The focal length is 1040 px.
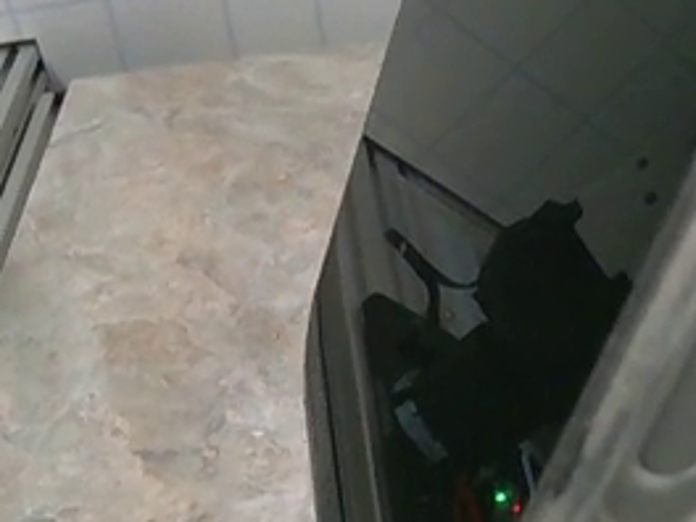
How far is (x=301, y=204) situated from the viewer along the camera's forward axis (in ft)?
1.79

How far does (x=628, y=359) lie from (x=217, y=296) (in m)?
0.45

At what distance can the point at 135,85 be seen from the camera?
681 millimetres

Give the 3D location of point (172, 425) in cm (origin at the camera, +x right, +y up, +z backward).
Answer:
(-7.2, -6.8, -42.4)

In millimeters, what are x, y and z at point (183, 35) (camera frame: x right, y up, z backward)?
(-116, 157, -753)

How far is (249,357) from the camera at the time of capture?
17.80 inches

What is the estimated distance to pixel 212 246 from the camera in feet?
1.72

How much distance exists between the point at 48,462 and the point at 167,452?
4.9cm

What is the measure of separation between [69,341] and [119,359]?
0.102 ft

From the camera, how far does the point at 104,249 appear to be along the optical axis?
0.54 metres

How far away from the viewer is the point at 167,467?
404 mm

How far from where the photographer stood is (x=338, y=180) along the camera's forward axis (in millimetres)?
558

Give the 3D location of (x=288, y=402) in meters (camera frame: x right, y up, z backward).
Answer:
(-0.025, -0.059, -0.427)

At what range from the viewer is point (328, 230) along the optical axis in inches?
20.56

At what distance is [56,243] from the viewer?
1.787 ft
